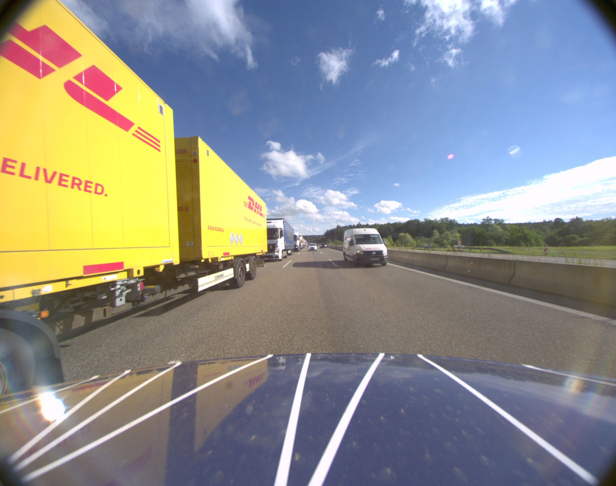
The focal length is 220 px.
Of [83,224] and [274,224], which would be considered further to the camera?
[274,224]

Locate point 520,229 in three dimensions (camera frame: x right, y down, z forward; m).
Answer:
(74.62, -5.64, 76.25)

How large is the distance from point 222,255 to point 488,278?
9.45m

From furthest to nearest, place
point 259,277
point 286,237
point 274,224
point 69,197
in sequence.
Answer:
1. point 286,237
2. point 274,224
3. point 259,277
4. point 69,197

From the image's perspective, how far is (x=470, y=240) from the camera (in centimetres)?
7739

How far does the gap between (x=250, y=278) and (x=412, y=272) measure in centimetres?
828

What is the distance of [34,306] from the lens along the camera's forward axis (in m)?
1.99

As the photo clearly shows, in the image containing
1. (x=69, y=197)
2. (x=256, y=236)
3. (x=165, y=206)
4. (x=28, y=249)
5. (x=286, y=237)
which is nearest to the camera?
(x=28, y=249)

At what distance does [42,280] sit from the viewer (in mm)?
2005

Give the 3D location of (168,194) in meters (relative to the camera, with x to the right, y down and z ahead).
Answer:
(-2.51, -0.90, 3.85)

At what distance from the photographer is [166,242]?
12.3 feet

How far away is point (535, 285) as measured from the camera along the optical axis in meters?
6.41

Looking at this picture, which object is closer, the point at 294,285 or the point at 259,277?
the point at 294,285

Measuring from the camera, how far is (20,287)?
1.86 metres

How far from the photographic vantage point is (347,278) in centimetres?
996

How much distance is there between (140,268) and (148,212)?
2.86 feet

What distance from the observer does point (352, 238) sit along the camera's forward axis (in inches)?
628

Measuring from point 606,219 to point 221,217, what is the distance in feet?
294

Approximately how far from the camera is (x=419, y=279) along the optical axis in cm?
938

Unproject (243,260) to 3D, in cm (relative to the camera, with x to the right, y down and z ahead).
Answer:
(-297, 69, 973)

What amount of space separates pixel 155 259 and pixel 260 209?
800 cm

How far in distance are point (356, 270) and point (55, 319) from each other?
11.7m

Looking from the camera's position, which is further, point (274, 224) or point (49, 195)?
point (274, 224)
